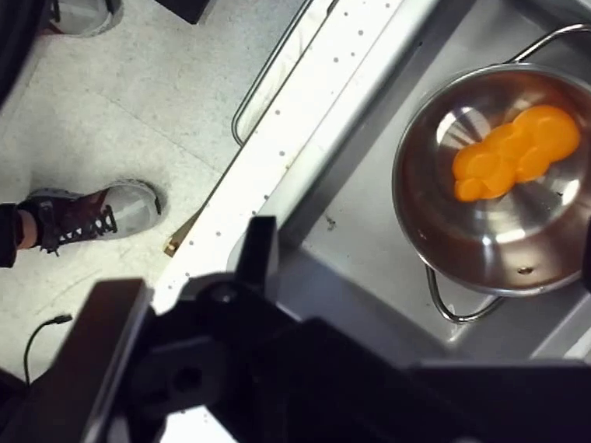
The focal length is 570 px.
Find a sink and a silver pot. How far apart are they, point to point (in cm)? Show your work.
Sink: pixel (347, 233), depth ≈ 39.2 cm
Silver pot: pixel (502, 256), depth ≈ 34.4 cm
Offset across the image ≈ 9.4 cm
Depth offset = 39.2 - 34.4 = 4.8 cm
Total distance = sqrt(offset across the image^2 + depth offset^2) = sqrt(9.4^2 + 4.8^2) = 10.6 cm
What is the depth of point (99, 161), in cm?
96.1
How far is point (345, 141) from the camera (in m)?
0.321
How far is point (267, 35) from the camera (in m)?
0.877
